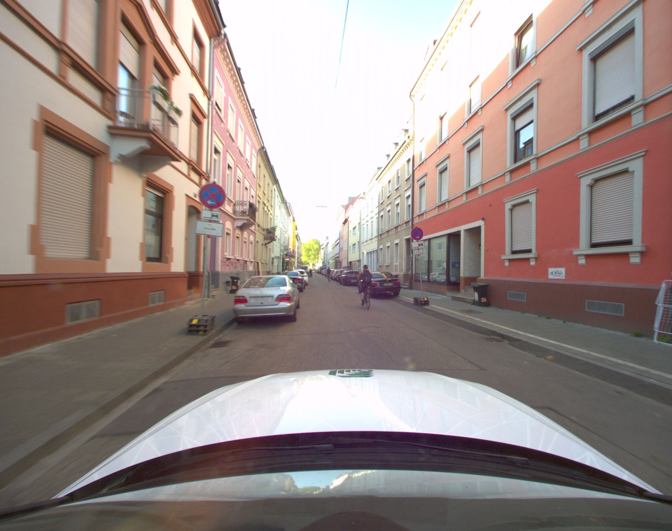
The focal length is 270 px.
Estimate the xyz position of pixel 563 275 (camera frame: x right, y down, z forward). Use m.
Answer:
(6.70, 0.29, 7.65)

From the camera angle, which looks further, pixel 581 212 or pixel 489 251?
pixel 489 251

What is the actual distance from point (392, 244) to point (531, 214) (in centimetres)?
1528

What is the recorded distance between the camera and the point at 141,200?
7600mm

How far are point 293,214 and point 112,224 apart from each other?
6032 cm

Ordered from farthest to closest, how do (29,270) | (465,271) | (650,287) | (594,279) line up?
(465,271), (594,279), (650,287), (29,270)

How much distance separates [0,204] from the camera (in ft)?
13.9

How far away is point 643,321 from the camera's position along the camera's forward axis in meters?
5.65

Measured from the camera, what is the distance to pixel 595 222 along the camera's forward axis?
6905 mm

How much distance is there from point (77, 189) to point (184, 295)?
504 cm

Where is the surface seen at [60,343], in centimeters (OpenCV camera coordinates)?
(-489, 138, 503)

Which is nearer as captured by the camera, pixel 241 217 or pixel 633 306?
pixel 633 306

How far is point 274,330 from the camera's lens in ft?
23.1

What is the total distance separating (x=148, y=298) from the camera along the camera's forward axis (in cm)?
786

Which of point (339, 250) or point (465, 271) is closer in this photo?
point (465, 271)

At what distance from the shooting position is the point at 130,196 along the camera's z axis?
711 centimetres

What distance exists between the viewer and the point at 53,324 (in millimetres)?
5036

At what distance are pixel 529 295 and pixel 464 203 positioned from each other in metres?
5.64

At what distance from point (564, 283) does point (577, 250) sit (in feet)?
3.19

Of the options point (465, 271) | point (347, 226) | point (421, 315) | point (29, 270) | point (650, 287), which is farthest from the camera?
point (347, 226)

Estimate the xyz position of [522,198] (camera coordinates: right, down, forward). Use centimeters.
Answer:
(658, -233, 923)

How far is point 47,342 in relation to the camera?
4852mm

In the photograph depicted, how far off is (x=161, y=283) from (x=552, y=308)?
1190 cm
